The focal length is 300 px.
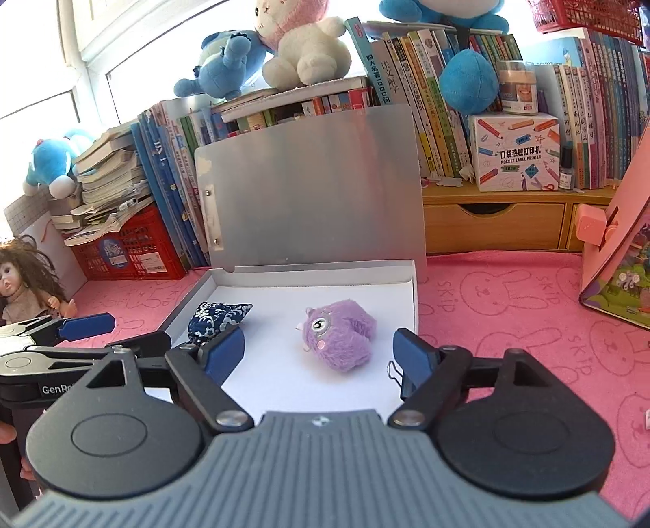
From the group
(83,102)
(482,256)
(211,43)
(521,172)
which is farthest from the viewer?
(83,102)

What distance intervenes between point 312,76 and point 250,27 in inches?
10.42

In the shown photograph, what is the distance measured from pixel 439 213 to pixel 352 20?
274mm

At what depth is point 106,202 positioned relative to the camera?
0.400 meters

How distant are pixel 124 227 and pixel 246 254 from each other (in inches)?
10.49

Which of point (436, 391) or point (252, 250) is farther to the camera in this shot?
point (252, 250)

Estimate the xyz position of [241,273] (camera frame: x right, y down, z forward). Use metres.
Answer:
(-0.113, 0.022, 0.422)

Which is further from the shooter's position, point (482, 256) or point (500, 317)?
point (482, 256)

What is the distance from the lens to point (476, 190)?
34.7 centimetres

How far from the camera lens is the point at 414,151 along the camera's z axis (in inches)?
12.52

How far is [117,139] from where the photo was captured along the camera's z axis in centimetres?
37.9

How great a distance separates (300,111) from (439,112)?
190mm

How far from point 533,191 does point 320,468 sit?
0.402m

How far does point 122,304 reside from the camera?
0.470 meters

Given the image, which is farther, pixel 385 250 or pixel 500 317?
pixel 385 250

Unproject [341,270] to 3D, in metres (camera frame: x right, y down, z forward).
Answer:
(0.025, 0.015, 0.373)

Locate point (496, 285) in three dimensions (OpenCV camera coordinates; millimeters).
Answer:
(212, 33, 321)

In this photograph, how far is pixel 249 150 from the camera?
38.0cm

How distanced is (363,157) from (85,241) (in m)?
0.469

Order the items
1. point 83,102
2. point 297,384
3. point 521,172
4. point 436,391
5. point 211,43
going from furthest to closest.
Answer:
1. point 83,102
2. point 211,43
3. point 521,172
4. point 297,384
5. point 436,391

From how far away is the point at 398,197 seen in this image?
34.1 cm

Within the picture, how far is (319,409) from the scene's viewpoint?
0.241m

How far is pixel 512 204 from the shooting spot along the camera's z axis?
1.077 ft
